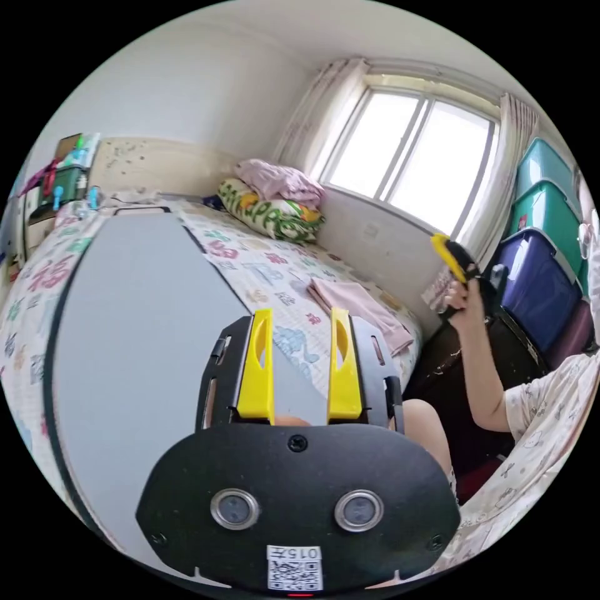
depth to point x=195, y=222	1.387 m
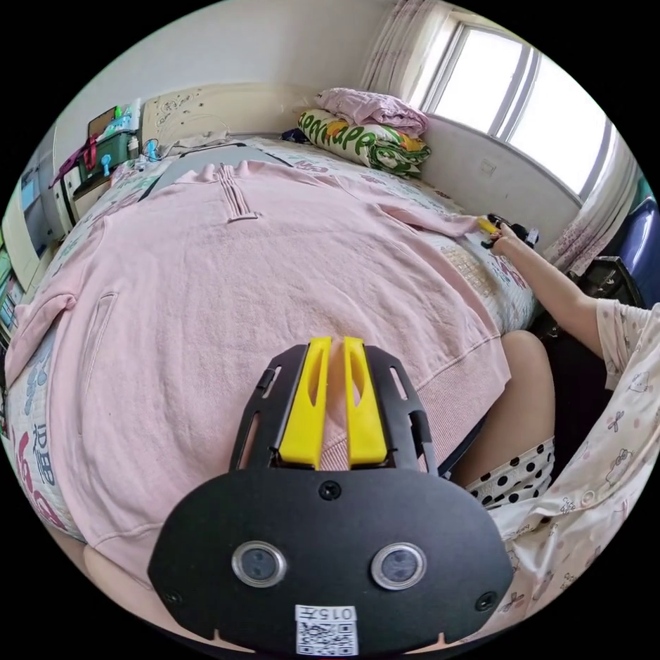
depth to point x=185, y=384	0.207 m
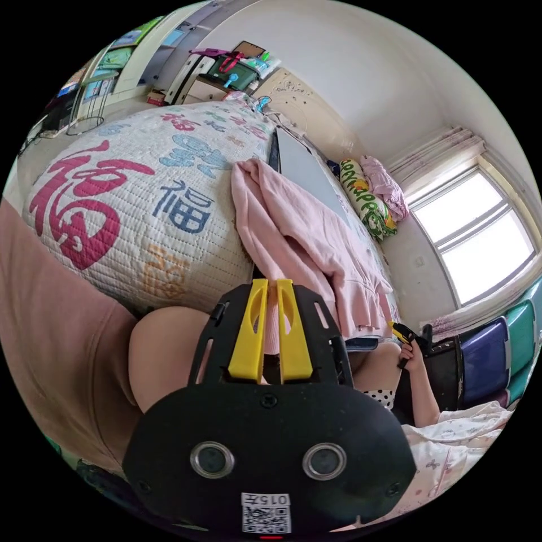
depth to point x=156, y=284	0.258 m
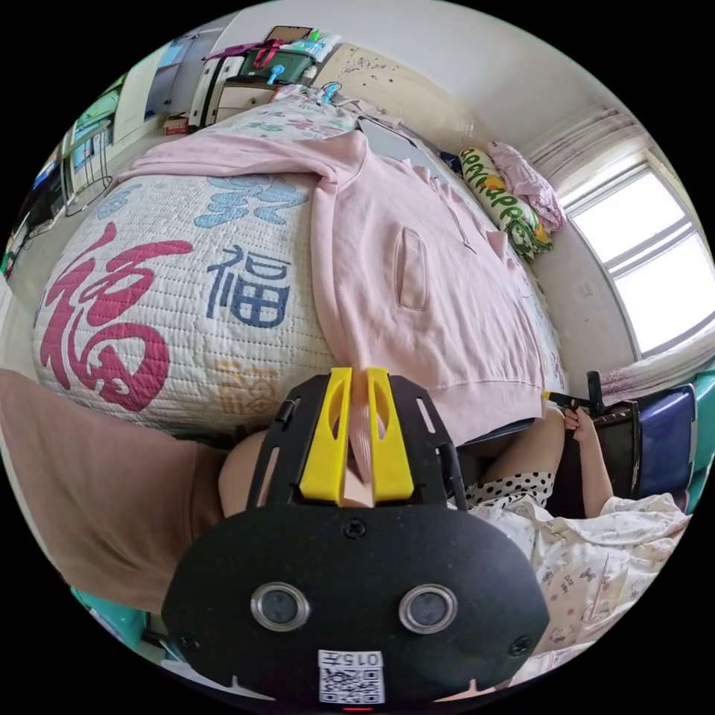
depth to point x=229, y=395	0.256 m
